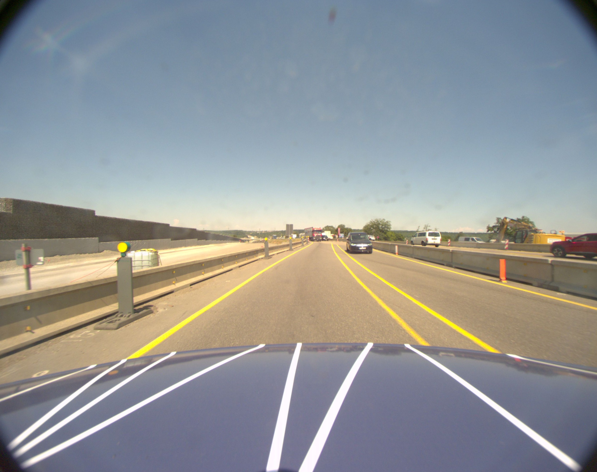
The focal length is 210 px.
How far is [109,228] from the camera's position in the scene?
82.9 ft

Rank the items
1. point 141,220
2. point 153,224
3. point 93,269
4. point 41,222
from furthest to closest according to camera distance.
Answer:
point 153,224, point 141,220, point 41,222, point 93,269

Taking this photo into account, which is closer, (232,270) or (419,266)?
(232,270)

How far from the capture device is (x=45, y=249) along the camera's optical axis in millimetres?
17305

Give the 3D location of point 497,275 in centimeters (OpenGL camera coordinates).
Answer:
(670, -127, -711)

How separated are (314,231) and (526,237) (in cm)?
4048

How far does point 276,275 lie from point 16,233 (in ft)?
68.9

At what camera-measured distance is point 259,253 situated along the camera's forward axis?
14334mm

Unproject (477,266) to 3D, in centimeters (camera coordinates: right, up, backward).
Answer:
(677, -108, -798)

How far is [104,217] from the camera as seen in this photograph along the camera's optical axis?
2438 cm

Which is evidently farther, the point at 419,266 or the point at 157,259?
the point at 419,266

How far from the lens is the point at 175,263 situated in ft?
53.2

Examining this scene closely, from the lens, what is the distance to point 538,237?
2392 centimetres

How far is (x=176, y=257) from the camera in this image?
20.9 meters

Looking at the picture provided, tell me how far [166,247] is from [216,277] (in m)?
39.1

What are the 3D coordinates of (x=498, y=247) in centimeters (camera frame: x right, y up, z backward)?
(2293, -104, -2419)

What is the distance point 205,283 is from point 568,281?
10.3 metres

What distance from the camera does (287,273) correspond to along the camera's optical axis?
9432 millimetres

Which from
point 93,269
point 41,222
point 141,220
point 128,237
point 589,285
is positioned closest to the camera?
point 589,285

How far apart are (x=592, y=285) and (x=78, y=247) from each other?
1274 inches

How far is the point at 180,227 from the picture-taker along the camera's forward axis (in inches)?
1907

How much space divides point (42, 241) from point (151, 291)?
20.8m

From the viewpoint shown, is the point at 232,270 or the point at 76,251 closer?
the point at 232,270
